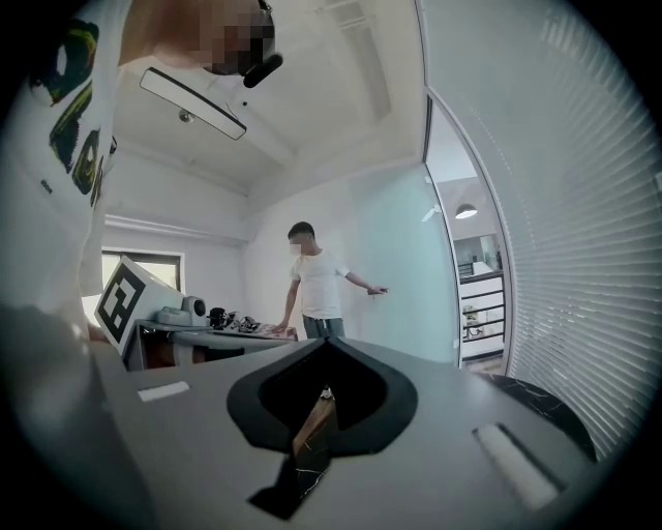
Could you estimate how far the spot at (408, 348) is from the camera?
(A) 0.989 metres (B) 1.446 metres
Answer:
B
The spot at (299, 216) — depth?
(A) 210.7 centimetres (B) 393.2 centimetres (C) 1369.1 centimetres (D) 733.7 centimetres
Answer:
A
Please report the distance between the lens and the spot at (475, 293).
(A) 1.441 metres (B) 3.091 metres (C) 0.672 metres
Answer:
A
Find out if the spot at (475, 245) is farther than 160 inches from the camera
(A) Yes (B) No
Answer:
B
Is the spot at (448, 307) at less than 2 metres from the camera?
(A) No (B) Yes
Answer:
B
